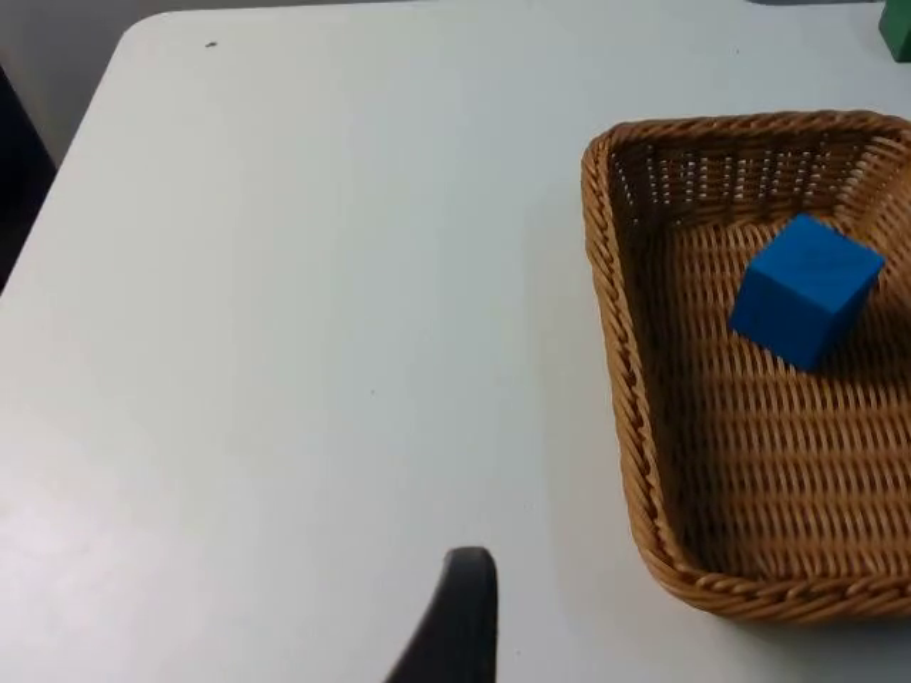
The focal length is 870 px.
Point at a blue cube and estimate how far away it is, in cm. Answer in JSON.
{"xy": [806, 289], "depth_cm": 43.0}
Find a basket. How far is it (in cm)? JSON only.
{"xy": [624, 356], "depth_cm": 41.3}
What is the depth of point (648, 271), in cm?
51.7
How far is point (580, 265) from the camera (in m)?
0.537
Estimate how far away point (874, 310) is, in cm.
48.9
